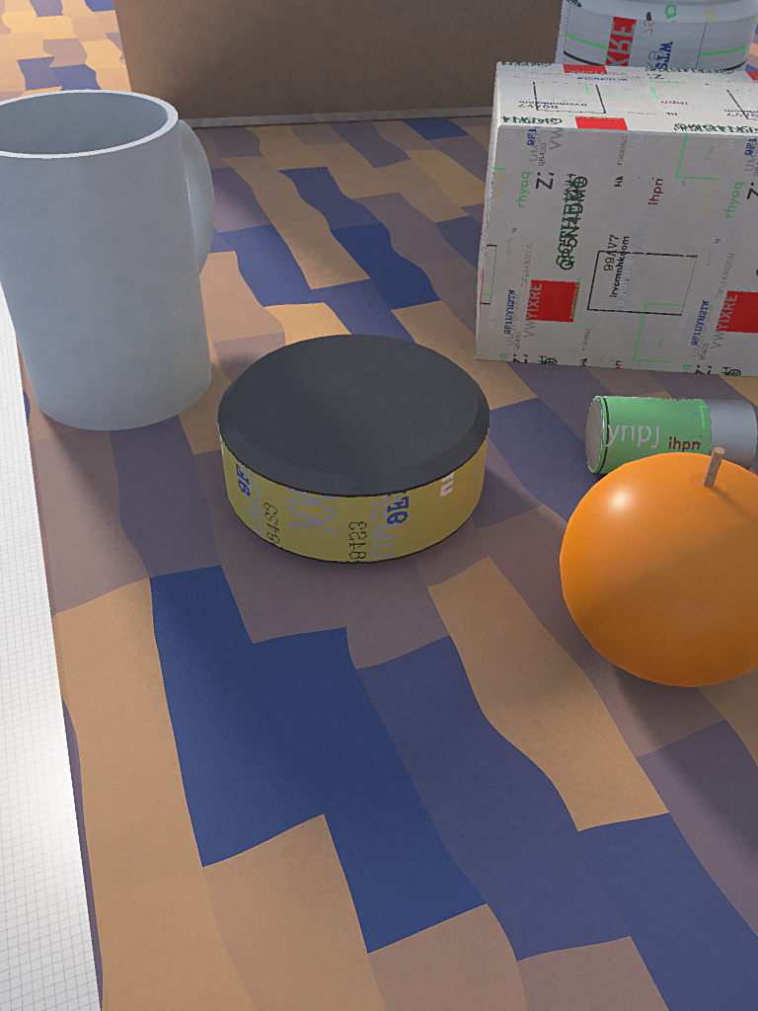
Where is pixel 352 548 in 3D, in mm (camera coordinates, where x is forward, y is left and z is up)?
(253, 8, -13)

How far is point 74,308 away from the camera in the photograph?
11.05 inches

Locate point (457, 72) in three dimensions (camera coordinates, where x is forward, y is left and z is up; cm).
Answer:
(55.6, -5.1, 27.9)

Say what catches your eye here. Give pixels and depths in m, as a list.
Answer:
- can (353, 447): 0.249 m
- battery (667, 429): 0.279 m

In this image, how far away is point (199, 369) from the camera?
0.323 metres

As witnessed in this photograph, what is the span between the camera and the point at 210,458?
301mm

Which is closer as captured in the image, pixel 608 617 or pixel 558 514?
pixel 608 617

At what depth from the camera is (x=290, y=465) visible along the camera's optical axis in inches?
9.55

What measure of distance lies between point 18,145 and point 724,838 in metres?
0.301

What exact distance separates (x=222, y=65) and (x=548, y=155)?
0.315 metres

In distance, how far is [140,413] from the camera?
0.311 metres

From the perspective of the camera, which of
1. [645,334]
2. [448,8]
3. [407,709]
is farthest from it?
[448,8]

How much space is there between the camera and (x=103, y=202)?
0.857 ft

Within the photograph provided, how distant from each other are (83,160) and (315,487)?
0.118 m

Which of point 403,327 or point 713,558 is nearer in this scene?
point 713,558

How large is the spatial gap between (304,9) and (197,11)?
0.201ft

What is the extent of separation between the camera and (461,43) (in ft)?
1.769

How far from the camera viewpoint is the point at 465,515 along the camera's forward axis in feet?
0.882
